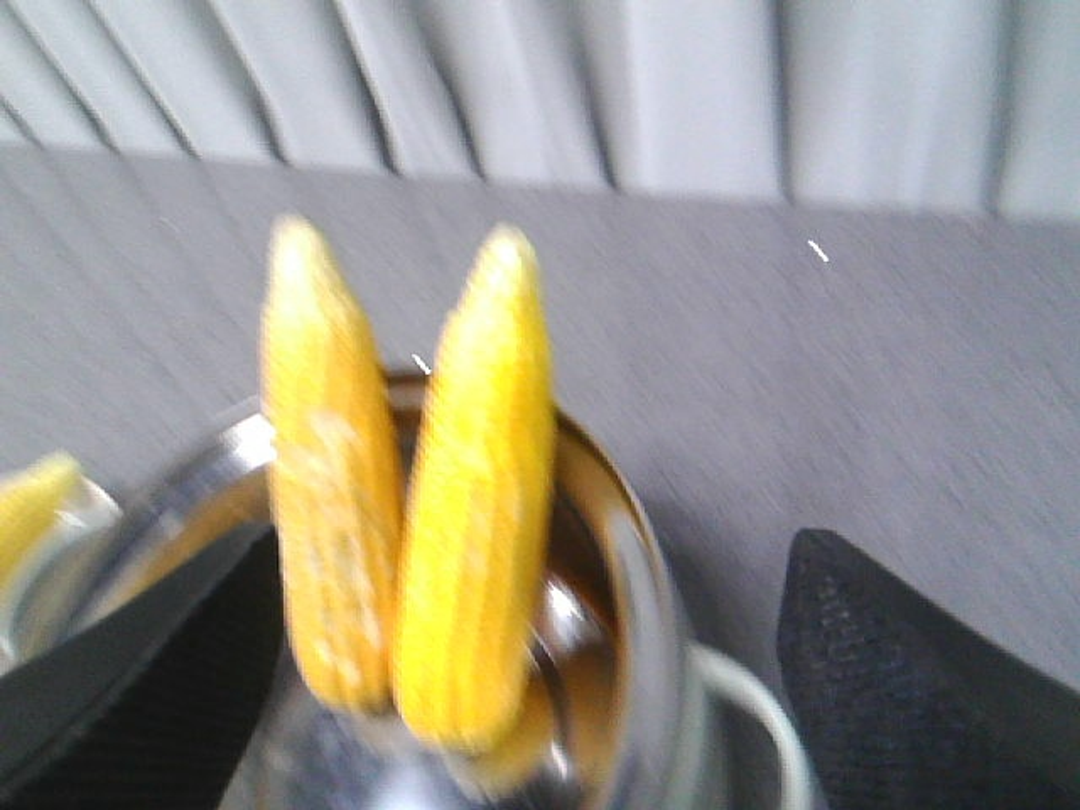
What's the actual width across the corn near column 334, row 471 (millimetres)? Return JSON.

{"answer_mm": 49}

how long is the corn near column 334, row 471
I need it in millimetres. Return JSON.

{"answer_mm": 183}

